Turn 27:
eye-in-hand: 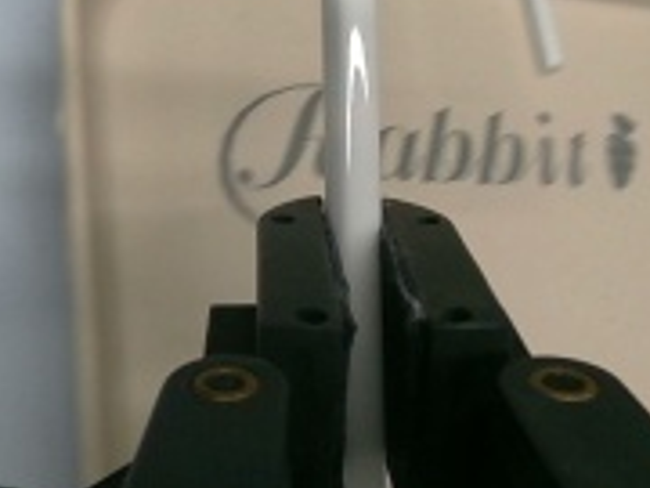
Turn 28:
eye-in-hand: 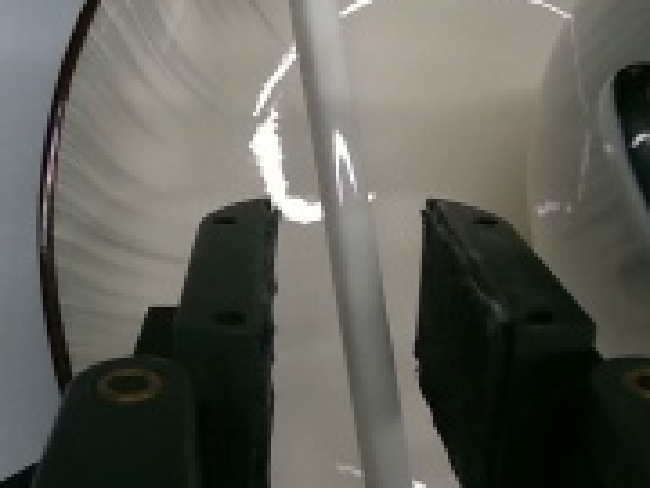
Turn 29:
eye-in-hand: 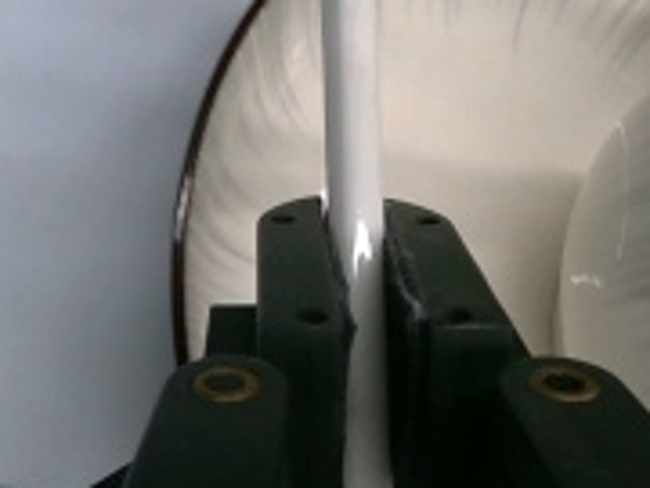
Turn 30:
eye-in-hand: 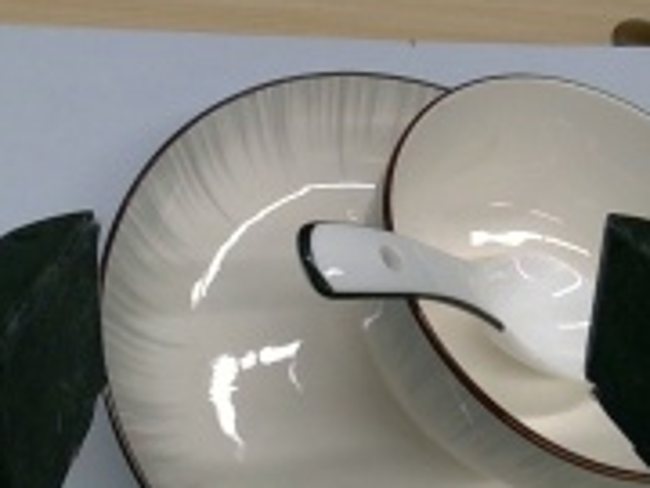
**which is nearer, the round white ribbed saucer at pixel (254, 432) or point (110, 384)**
Point (110, 384), I think.

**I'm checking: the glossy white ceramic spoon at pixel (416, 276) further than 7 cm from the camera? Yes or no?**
Yes.

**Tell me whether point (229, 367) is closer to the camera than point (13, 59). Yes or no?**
Yes.

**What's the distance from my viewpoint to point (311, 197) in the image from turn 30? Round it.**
Roughly 26 cm.

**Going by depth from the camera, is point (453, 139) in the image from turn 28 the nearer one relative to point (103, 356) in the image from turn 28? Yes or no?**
No.

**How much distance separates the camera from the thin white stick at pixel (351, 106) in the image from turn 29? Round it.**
I'd estimate 10 cm.

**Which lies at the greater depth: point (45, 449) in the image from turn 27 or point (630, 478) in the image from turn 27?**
Point (45, 449) in the image from turn 27, I'd say.

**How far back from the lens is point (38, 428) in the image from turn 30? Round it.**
It's roughly 8 cm from the lens.

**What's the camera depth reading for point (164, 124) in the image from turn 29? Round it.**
Looks like 15 cm.

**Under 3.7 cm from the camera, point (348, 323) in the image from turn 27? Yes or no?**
No.

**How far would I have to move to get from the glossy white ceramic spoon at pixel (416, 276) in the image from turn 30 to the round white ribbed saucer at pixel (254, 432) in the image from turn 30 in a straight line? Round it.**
My estimate is 8 cm.

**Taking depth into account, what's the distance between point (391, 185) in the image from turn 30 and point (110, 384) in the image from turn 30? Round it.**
approx 8 cm

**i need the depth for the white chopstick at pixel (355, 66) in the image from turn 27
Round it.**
That's 11 cm.

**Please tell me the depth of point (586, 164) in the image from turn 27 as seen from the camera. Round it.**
Somewhere near 18 cm.

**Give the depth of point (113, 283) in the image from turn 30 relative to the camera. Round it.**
Around 21 cm.

